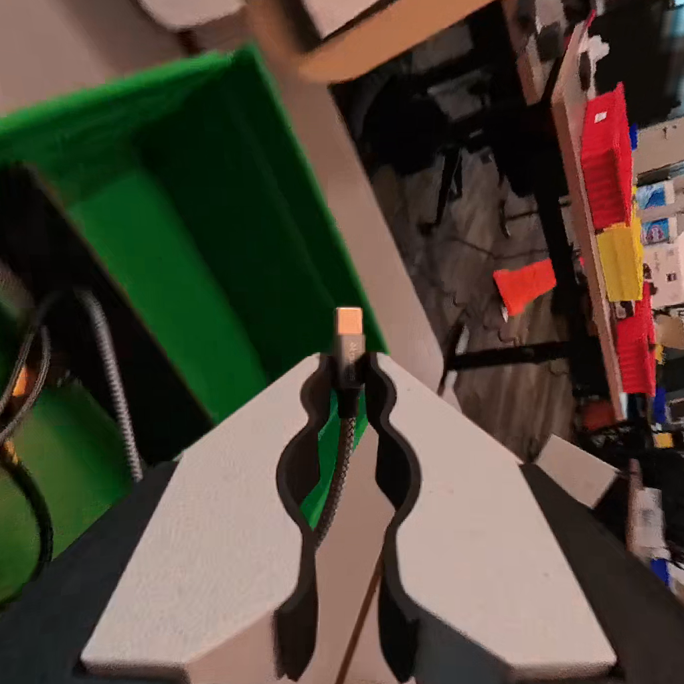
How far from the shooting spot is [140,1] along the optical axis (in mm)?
374

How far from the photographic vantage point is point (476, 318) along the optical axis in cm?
303.3

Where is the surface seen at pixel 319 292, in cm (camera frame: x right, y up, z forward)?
(-1.4, 2.9, 36.6)

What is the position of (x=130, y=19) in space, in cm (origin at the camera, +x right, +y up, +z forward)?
(-13.2, 19.8, 37.0)

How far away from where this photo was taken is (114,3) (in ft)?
1.19

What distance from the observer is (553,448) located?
3.31 meters

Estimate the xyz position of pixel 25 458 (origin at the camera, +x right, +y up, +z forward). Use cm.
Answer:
(-15.4, -5.9, 26.1)

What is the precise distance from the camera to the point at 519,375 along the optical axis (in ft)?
12.12

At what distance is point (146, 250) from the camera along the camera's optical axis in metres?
0.34

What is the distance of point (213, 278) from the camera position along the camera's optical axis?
387mm

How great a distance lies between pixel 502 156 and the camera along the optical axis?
86.64 inches

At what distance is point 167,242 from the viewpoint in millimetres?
360

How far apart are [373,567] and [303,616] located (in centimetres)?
48.8
